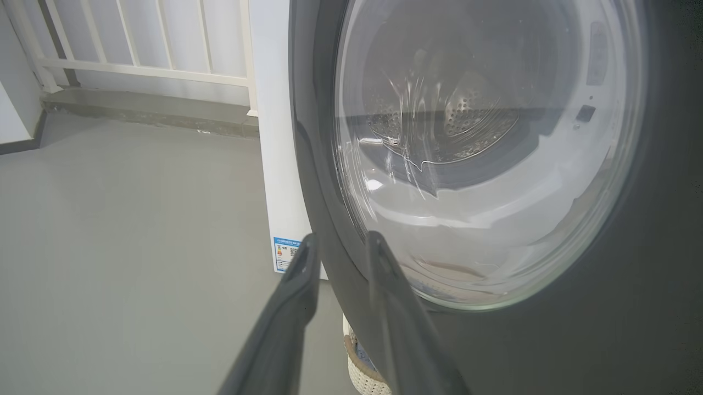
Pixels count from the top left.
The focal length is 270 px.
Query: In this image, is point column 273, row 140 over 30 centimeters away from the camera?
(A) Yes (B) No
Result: A
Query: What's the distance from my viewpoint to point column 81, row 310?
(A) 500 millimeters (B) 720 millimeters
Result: A
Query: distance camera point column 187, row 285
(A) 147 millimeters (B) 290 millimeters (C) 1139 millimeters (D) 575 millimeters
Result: D
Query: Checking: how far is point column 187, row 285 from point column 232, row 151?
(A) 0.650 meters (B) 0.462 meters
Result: A
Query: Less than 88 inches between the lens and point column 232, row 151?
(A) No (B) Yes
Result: B
